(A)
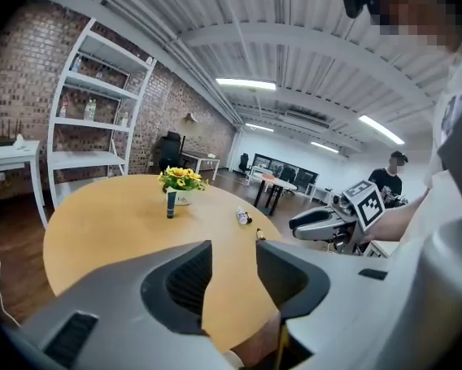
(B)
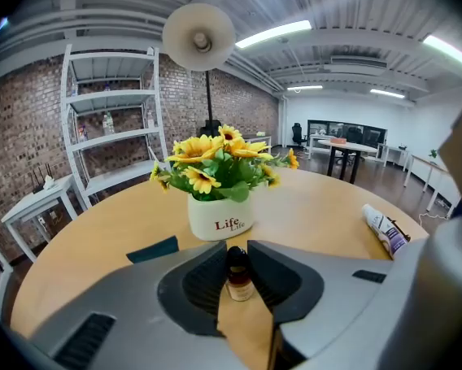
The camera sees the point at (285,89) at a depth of 397.2 centimetres.
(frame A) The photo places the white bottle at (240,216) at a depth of 60.4 centimetres.
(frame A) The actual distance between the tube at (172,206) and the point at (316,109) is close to 342.0 centimetres.
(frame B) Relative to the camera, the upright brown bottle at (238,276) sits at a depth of 10.0 centimetres.
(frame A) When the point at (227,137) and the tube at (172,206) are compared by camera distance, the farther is the point at (227,137).
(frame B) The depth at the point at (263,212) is 27.4 centimetres.
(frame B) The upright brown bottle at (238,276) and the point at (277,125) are 632.5 centimetres apart.
